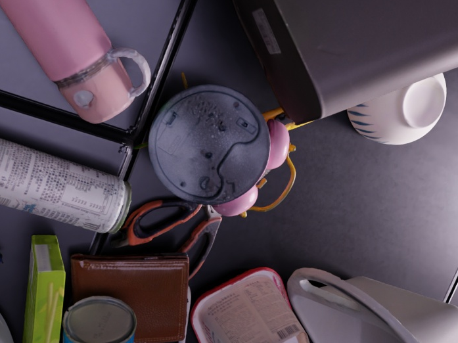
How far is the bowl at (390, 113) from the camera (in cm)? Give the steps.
Edges: (352, 126), (446, 89)
Physical size ≈ 11.4 cm
Size in pixels = √((446 − 352)² + (126 − 89)²) = 101 px
Focal length ≈ 600 px
Distance = focal length × physical size ÷ size in pixels = 600 × 11.4 ÷ 101 = 67.7 cm
